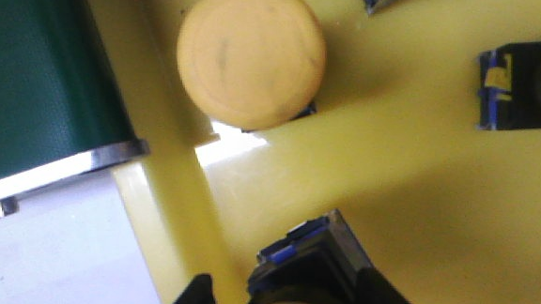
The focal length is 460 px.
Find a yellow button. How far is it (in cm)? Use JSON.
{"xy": [252, 53], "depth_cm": 11.8}
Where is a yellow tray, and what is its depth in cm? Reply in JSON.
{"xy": [467, 214], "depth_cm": 19.4}
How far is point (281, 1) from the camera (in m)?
0.117
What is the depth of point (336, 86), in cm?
19.1
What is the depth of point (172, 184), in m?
0.178
